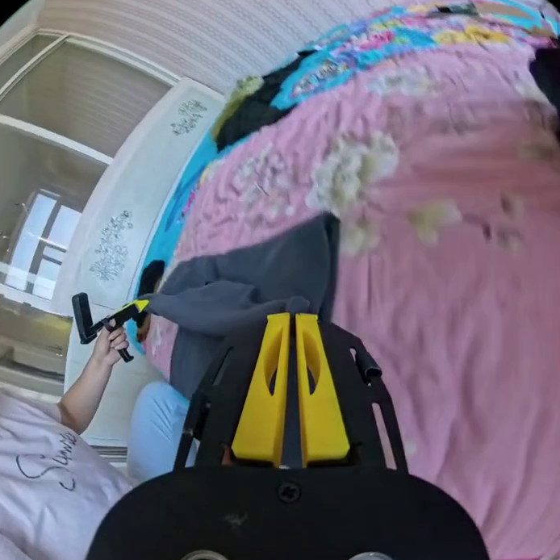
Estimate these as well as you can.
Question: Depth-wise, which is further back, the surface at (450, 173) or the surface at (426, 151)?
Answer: surface at (426, 151)

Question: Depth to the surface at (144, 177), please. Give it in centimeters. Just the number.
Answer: 129.0

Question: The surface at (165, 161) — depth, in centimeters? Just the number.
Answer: 137.4

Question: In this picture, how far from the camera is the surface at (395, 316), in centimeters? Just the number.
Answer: 20.4

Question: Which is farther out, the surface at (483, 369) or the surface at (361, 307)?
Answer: surface at (361, 307)

